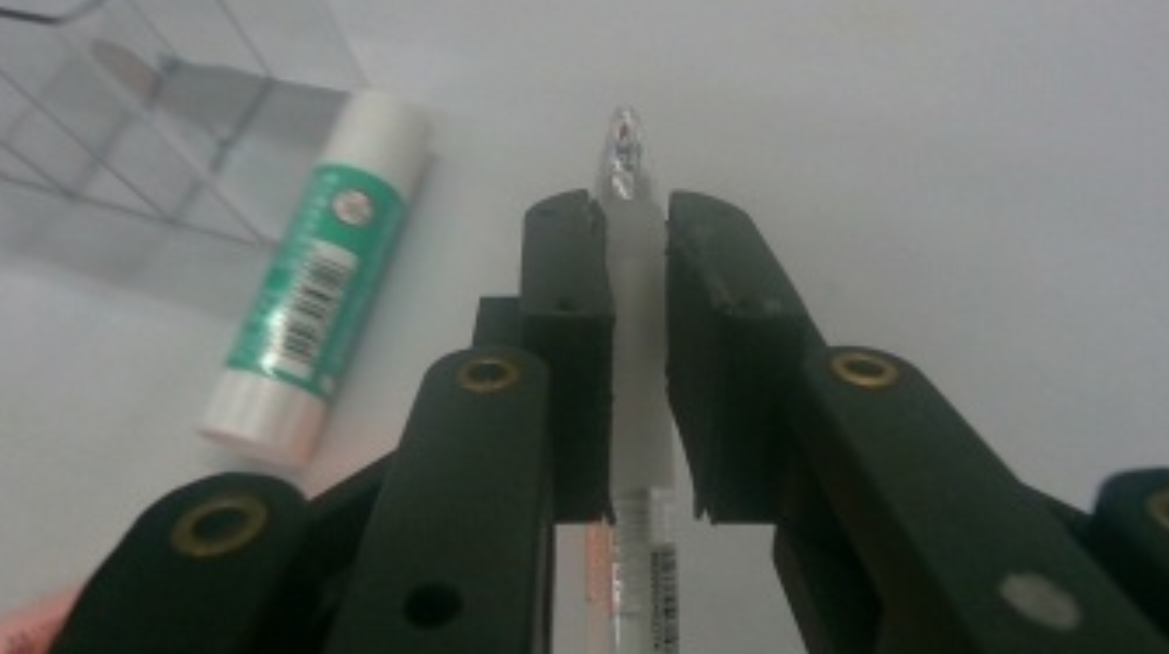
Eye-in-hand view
**Whats the length of the glue stick
(in cm) A rough figure will do. Spell it out.**
Ten centimetres

**Compute the norm of the vector from the organizer @ (99, 36) to the glue stick @ (316, 271). (in cm) A rough figure will do. Spell it out.**
Six centimetres

**Tell me if the glue stick is wider than 5.3 centimetres.**
No

**Of the glue stick and the table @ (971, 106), which has the smaller depth?**
The glue stick

